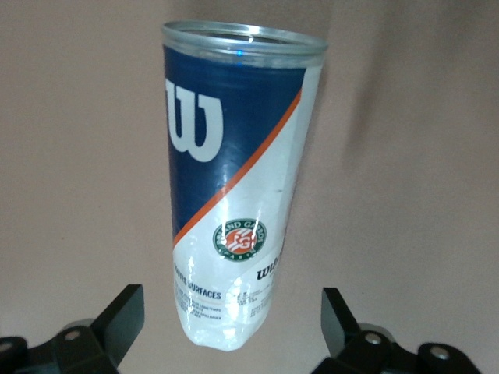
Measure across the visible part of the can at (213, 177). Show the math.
Real size ≈ 20.1 cm
Opposite edges: (181, 324), (247, 25)
Size in pixels = √((247 − 181)² + (324 − 25)²) = 306 px
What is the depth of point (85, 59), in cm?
19.5
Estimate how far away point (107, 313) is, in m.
0.121
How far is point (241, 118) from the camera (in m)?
0.122
